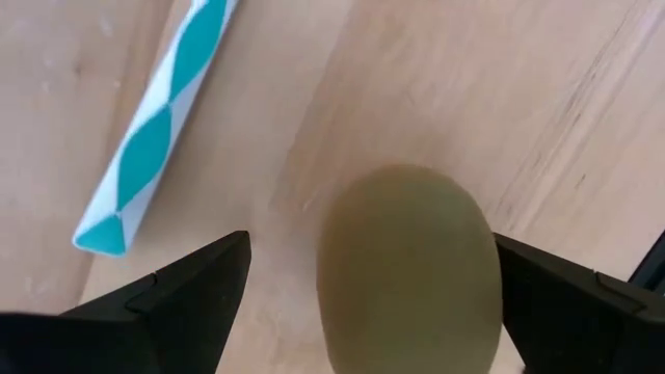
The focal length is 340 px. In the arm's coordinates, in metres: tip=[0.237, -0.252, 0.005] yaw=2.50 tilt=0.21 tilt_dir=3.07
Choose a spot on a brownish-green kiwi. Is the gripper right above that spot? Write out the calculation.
Brownish-green kiwi: pixel (408, 264)
Spot straight below the gripper: (366, 248)
Offset right in the image ≈ 0.003 m
Offset up in the image ≈ 0.006 m (measured in the arm's xy plane; from this camera angle, the point appears below the landing spot)
Image right, in the arm's axes = (cos(yaw), sin(yaw)) = (cos(2.50), sin(2.50)) = (-0.801, 0.598)
Image up, in the arm's axes = (-sin(yaw), cos(yaw)) = (-0.598, -0.801)
Move = offset right * image right + offset up * image up = 0.003 * (-0.801, 0.598) + 0.006 * (-0.598, -0.801) = (-0.006, -0.003) m
Goal = tip + move = (0.237, -0.252) + (-0.006, -0.003) = (0.231, -0.255) m
Distance to move = sqrt((-0.006)^2 + (-0.003)^2) = 0.007 m
Lined up (within 0.02 m)? 0.007 < 0.02, so yes
